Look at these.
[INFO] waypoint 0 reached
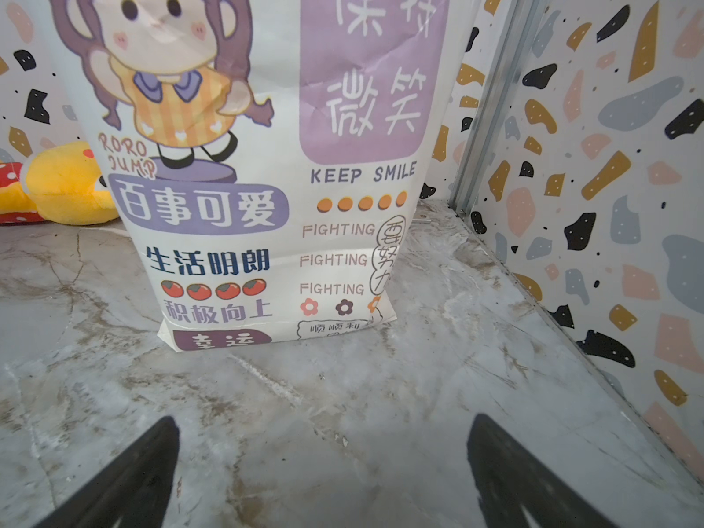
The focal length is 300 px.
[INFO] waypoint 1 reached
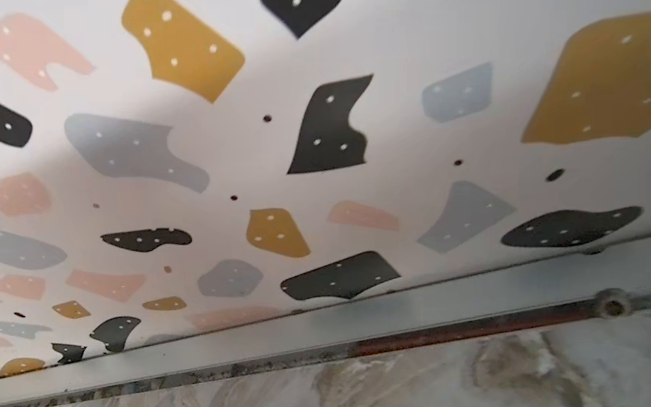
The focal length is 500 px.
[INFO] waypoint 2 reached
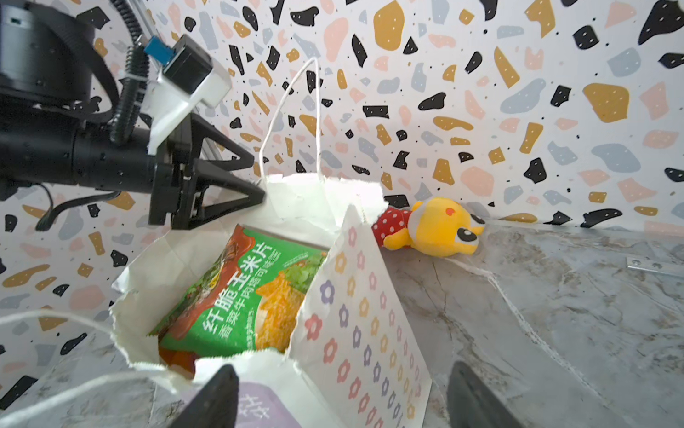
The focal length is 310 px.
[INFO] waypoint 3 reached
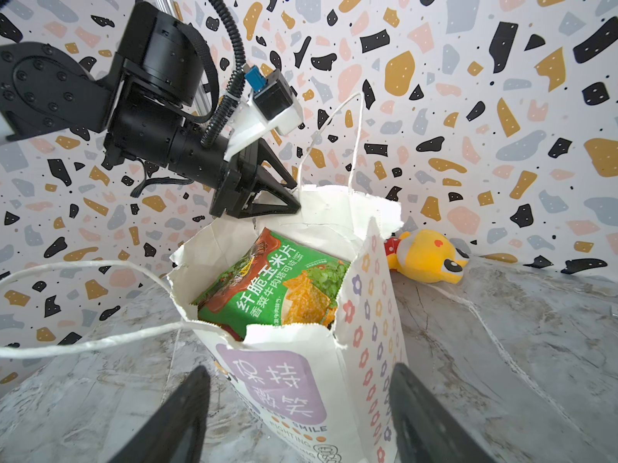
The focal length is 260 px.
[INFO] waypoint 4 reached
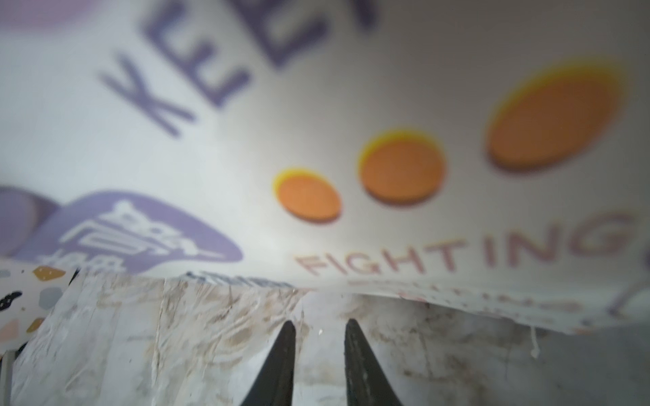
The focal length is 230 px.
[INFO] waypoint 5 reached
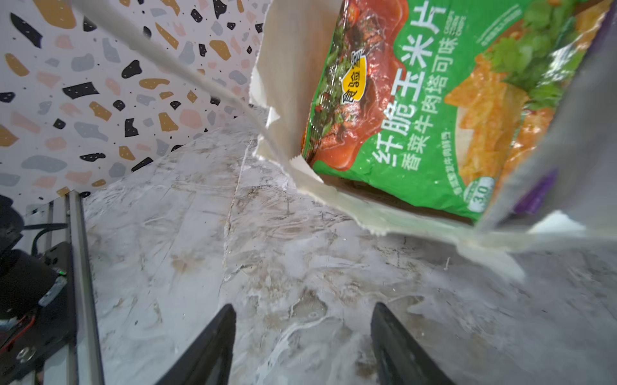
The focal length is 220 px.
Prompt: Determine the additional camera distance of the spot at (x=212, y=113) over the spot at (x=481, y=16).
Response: My estimate is 55.6 centimetres.

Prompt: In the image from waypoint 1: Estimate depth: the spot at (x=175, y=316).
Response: The spot at (x=175, y=316) sits about 29.1 centimetres away.

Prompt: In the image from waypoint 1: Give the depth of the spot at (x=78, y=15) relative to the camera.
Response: Somewhere near 14.5 centimetres.

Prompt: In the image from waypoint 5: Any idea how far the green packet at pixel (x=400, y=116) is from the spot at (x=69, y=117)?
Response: Roughly 66.6 centimetres in a straight line.

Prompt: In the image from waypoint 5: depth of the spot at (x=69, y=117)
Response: That's 46.5 centimetres.

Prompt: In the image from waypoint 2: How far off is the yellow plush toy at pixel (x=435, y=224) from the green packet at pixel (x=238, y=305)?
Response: They're about 33.0 centimetres apart.

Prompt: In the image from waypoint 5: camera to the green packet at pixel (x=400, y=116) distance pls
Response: It's about 13.2 centimetres away.

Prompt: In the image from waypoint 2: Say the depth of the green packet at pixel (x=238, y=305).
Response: 24.0 centimetres or so.

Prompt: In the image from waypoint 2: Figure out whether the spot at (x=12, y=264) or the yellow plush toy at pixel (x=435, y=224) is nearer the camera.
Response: It's the yellow plush toy at pixel (x=435, y=224).

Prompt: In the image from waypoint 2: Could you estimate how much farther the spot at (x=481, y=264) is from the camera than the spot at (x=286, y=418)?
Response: The spot at (x=481, y=264) is 30.9 centimetres farther back.

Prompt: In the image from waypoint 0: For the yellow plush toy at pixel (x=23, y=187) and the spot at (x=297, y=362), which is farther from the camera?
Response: That would be the yellow plush toy at pixel (x=23, y=187).

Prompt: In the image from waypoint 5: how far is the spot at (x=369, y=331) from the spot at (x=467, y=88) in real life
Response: Approximately 19.2 centimetres.

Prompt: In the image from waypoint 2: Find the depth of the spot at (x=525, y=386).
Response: Around 34.6 centimetres.

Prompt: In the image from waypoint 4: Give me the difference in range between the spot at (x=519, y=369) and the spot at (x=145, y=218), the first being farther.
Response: Around 4.8 centimetres deeper.

